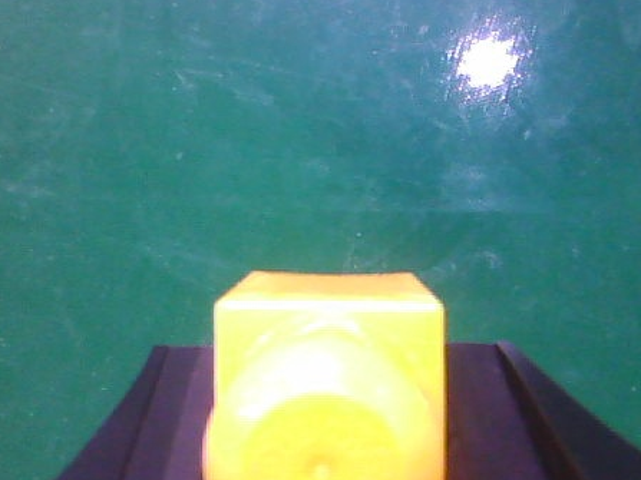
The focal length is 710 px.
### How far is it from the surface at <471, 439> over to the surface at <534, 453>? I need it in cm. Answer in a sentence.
I get 0.8 cm.

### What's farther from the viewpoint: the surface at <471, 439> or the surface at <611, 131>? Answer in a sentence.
The surface at <611, 131> is the farther one.

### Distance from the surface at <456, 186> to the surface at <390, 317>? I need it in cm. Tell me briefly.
roughly 11.9 cm

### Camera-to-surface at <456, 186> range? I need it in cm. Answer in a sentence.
I'd say 20.9 cm.

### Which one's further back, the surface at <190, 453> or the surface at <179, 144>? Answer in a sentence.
The surface at <179, 144> is further.

